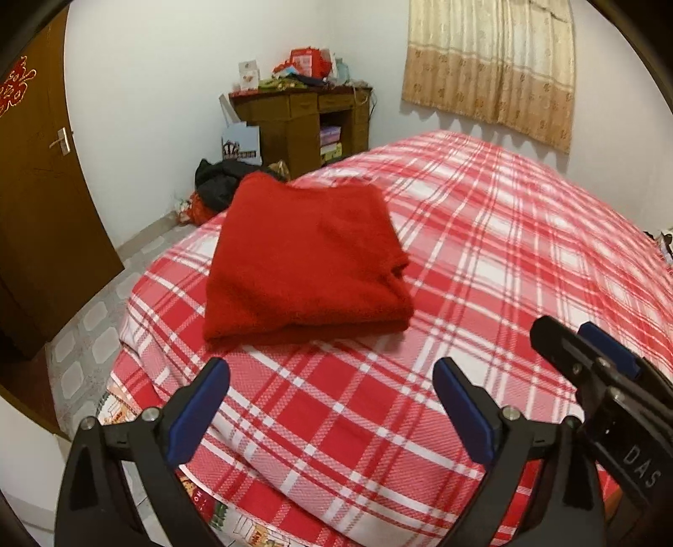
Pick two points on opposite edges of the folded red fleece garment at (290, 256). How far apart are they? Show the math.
Physical size ≈ 17.4 cm
Opposite edges: (210, 264), (401, 246)
Apparent size = √((401 − 210)² + (264 − 246)²) = 192 px
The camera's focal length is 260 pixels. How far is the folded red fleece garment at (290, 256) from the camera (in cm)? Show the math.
Distance = focal length × physical size / apparent size = 260 × 17.4 / 192 = 23.6 cm
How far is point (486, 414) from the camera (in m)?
0.06
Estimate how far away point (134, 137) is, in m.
1.02
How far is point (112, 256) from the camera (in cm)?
110.5
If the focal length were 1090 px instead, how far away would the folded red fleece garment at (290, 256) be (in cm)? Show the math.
Distance = focal length × physical size / apparent size = 1090 × 17.4 / 192 = 98.8 cm
